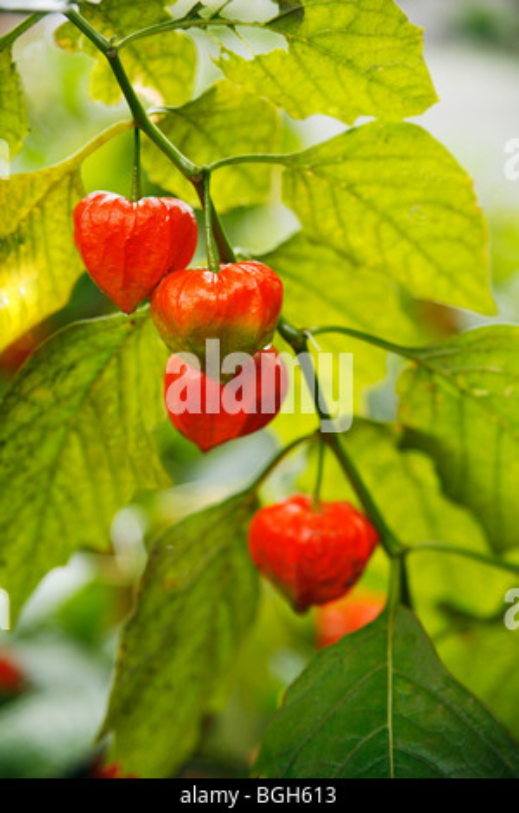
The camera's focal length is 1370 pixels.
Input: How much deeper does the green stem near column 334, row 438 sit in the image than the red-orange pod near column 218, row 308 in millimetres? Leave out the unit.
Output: 107
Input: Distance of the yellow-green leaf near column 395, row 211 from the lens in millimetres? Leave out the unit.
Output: 500
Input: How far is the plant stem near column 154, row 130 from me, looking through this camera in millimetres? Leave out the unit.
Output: 453
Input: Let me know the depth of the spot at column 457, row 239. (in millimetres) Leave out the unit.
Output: 504
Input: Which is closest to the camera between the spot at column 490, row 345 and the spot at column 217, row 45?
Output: spot at column 217, row 45
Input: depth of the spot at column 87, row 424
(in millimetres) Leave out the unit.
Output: 516
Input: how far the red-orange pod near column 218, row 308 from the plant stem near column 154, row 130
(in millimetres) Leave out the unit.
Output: 77
